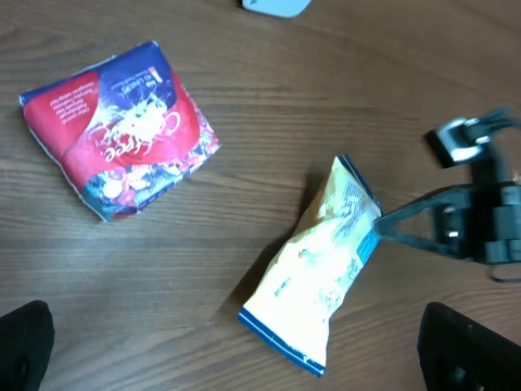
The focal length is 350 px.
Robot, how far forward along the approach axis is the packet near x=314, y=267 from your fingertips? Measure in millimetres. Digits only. 254
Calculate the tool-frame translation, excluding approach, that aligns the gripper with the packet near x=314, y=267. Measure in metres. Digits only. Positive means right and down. 0.096, 0.177
